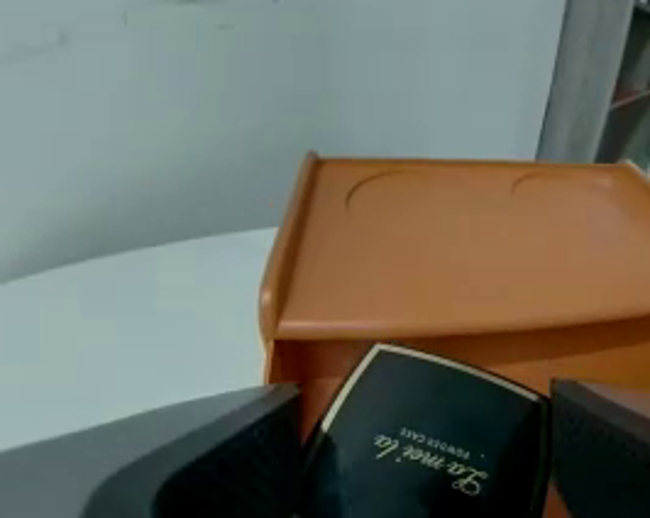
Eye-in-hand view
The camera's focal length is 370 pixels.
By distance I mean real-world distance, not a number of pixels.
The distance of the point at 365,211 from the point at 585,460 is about 15.1 centimeters.
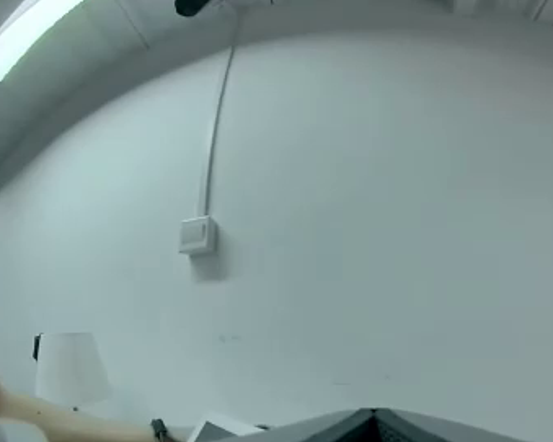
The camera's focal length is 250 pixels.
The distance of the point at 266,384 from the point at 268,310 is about 17.7 centimeters.
